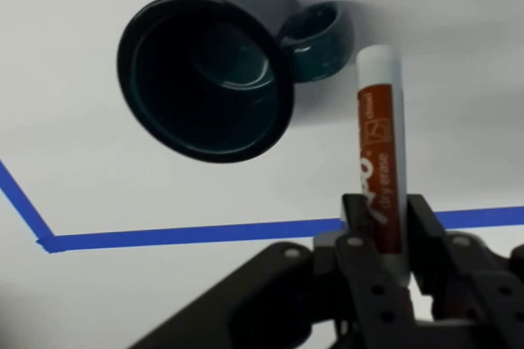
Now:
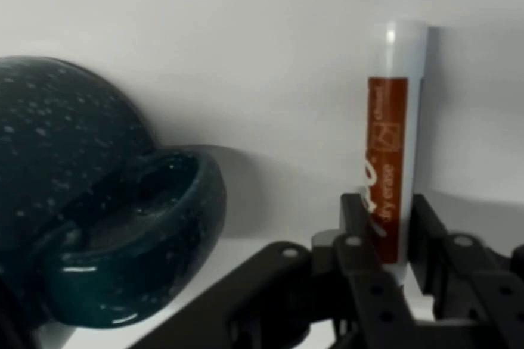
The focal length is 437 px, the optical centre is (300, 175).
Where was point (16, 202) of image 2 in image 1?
[272, 21]
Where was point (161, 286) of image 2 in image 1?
[339, 59]
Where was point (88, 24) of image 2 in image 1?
out of view
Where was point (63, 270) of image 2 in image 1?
[299, 50]
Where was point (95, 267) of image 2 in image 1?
[313, 47]
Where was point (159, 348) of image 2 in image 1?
on the gripper
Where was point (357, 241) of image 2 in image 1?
on the gripper
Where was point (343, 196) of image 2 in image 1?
on the gripper
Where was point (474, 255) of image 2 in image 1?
on the gripper
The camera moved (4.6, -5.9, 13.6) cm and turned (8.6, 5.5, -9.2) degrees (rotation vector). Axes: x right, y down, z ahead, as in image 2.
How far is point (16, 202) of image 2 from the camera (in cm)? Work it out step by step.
Match in image 1: (272, 21)
Lens distortion: small
Without the rotation = (272, 21) rotated by (-8.6, -5.5, 9.2) degrees = (251, 85)
Parallax in x = 251 − 16 = 235 px
Pixels from centre = 251 − 300 = -49 px
Depth = (focal length × move right − pixels from centre × move ahead) ÷ parallax = (437 × 4.6 − (-49) × 13.6) ÷ 235 = (2010.2 − (-666.4)) ÷ 235 = 2676.6 ÷ 235 = 11.4 cm
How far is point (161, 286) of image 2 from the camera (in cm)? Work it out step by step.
Match in image 1: (339, 59)
Lens distortion: small
Without the rotation = (339, 59) rotated by (-8.6, -5.5, 9.2) degrees = (309, 131)
Parallax in y = 131 − 286 = -155 px
Pixels from centre = 131 − 175 = -44 px
Depth = (focal length × move down − pixels from centre × move ahead) ÷ parallax = (437 × (-5.9) − (-44) × 13.6) ÷ (-155) = (-2578.3 − (-598.4)) ÷ (-155) = -1979.9 ÷ (-155) = 12.8 cm
